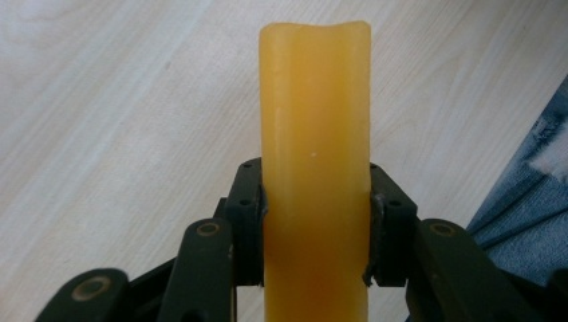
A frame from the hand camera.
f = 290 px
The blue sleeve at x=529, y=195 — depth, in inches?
about 8.1 inches

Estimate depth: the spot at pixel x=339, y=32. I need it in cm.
about 8.0 centimeters

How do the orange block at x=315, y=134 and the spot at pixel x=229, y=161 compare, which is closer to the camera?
the orange block at x=315, y=134

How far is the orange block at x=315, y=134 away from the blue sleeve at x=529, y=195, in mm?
about 211 millimeters

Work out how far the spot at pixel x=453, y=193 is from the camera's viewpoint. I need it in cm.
about 17.3 centimeters

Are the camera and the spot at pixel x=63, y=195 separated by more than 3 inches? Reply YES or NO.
YES

